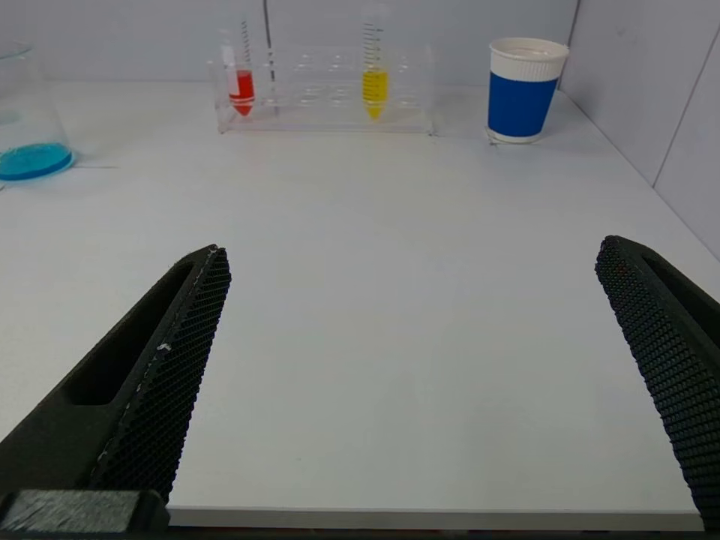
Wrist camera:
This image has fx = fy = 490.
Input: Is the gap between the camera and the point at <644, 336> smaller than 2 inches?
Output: No.
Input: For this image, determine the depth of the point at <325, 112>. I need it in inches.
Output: 21.8
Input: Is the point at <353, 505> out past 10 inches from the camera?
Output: No.
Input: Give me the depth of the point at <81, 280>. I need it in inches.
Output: 13.6
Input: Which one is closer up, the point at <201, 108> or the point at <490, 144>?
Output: point at <490, 144>
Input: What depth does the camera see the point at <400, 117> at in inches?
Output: 21.5
